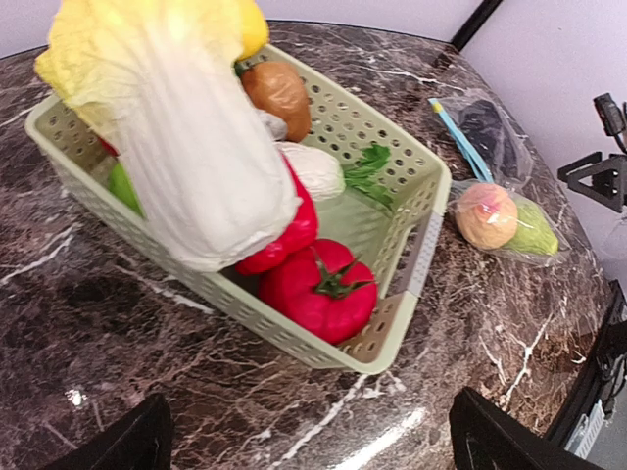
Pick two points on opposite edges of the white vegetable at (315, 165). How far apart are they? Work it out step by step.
Actual size ≈ 5.4 cm
Opposite edges: (300, 144), (336, 195)
Size in pixels = √((336 - 300)² + (195 - 144)²) = 62 px
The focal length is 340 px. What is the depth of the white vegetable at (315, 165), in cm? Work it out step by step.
Depth = focal length × actual size / size in pixels = 340 × 5.4 / 62 = 29.6 cm
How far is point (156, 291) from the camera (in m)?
0.236
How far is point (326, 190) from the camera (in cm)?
28.1
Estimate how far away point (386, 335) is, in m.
0.195
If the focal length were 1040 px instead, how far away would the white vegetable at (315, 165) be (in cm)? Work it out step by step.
Depth = focal length × actual size / size in pixels = 1040 × 5.4 / 62 = 90.6 cm
